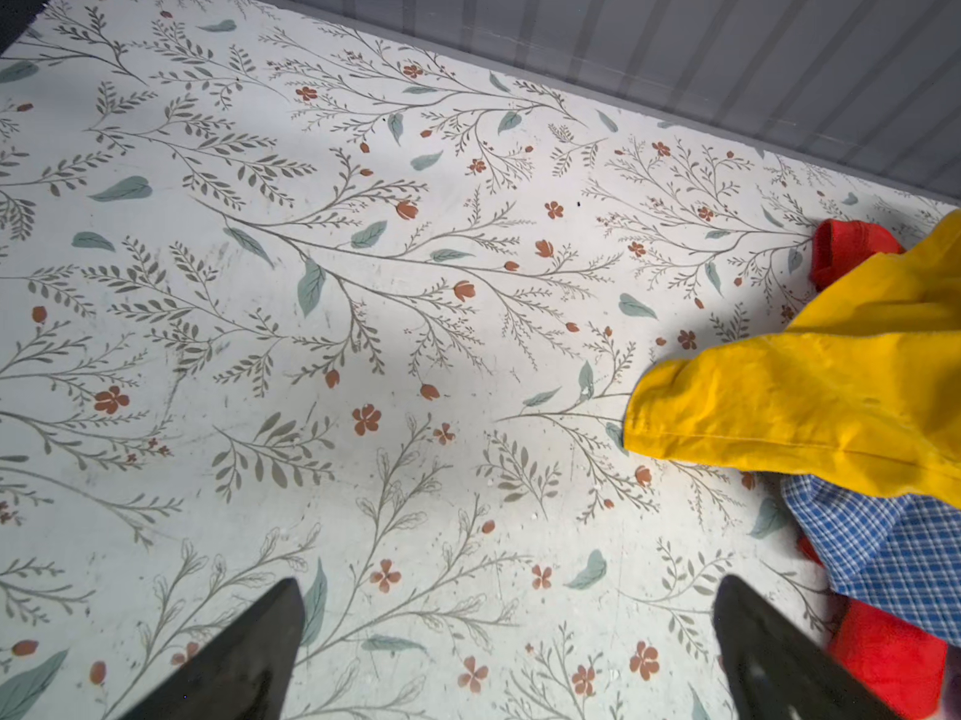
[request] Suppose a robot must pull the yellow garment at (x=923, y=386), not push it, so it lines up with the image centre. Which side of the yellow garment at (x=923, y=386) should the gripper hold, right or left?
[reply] left
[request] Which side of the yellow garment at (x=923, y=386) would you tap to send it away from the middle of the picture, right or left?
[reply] left
